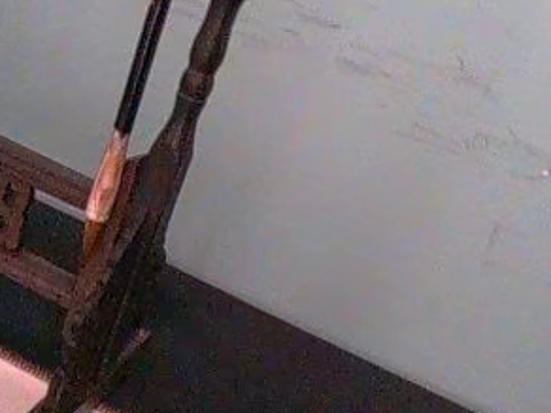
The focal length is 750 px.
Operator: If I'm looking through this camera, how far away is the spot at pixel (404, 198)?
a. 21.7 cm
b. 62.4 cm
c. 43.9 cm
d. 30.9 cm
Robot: c
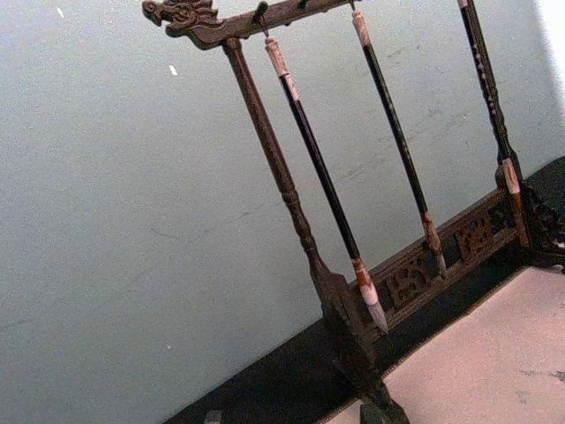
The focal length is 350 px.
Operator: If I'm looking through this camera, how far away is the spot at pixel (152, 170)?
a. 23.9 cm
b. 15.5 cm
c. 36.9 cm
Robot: c
